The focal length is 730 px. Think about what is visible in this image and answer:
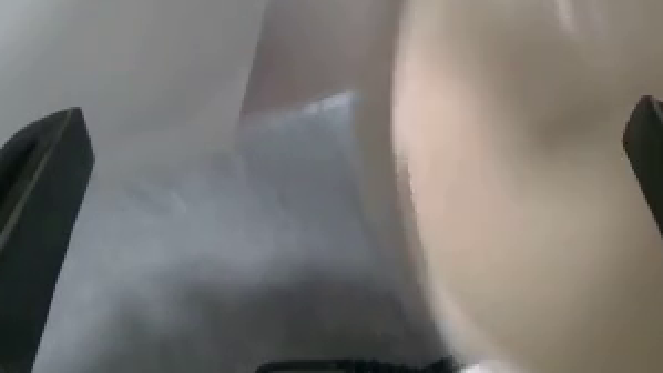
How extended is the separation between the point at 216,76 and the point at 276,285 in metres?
0.327

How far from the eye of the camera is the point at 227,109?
490mm

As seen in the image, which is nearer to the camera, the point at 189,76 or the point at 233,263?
the point at 189,76

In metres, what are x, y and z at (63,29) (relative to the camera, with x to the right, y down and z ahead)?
(-0.106, -0.062, 0.277)

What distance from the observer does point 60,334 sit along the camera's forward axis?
2.129 feet

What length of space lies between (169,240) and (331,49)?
0.237 m

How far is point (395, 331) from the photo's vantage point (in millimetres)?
717

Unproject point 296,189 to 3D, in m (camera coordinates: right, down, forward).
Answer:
(-0.037, 0.002, 0.721)

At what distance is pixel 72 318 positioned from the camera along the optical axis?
651 millimetres

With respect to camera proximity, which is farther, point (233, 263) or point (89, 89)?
point (233, 263)

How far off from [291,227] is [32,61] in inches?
17.33

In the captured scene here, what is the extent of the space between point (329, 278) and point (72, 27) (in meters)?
0.471

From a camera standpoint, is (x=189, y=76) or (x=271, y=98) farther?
(x=271, y=98)

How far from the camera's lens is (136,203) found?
0.683 m

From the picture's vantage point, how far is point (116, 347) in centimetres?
65.5

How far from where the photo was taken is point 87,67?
323mm

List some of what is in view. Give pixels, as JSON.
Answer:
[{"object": "bowl", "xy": [613, 127]}]

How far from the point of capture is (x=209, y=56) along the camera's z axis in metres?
0.376
